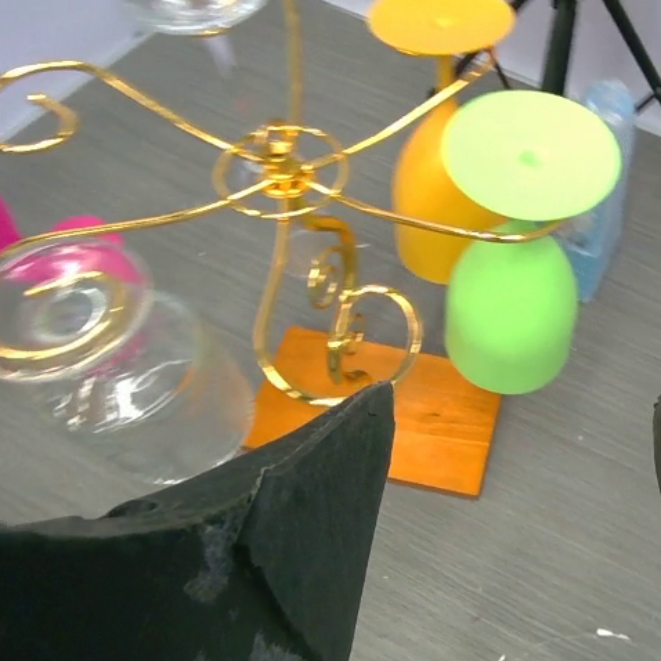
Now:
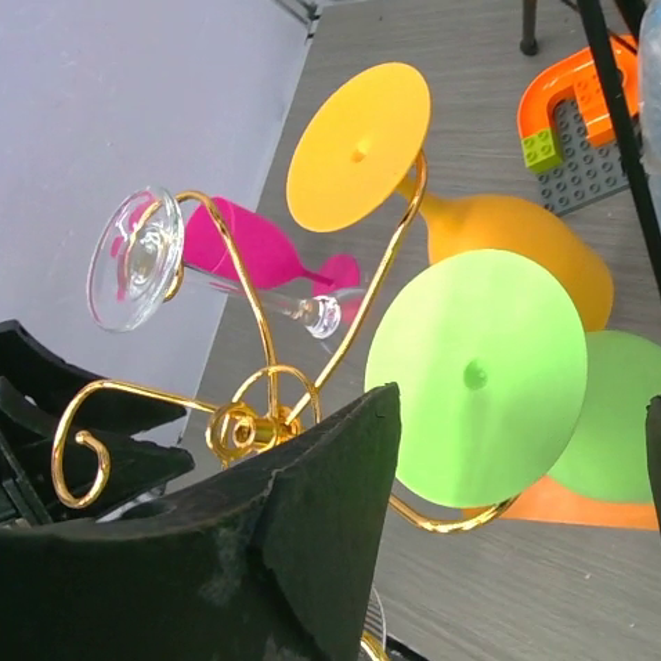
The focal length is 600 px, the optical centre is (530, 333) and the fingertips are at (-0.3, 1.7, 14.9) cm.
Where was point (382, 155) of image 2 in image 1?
[462, 32]
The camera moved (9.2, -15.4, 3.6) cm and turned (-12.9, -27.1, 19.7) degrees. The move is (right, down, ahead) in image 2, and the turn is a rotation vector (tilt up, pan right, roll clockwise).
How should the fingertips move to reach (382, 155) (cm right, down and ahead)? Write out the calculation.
Same point in image 1: (462, 32)
Lens distortion: small
With the camera's turn undone = (462, 32) rotated by (12.9, 27.1, -19.7) degrees = (617, -172)
Shift in y = -172 - 155 = -327 px
Pixels from centre = -172 - 333 = -505 px
Depth = (focal length * move down - pixels from centre * move ahead) / shift = (600 * (-15.4) - (-505) * 3.6) / (-327) = (-9240 - (-1818)) / (-327) = -7422 / (-327) = 22.7 cm
Right of the camera = (x - centre x) * depth / focal length = (382 - 530) * 22.7 / 600 = -5.6 cm
Down from the camera = (y - centre y) * depth / focal length = (155 - 333) * 22.7 / 600 = -6.7 cm
From the fingertips = (right, down, depth) - fingertips = (-5.6, -6.7, 22.7) - (-0.3, 1.7, 14.9) = (-5.3, -8.4, 7.8) cm
Between the fingers? no
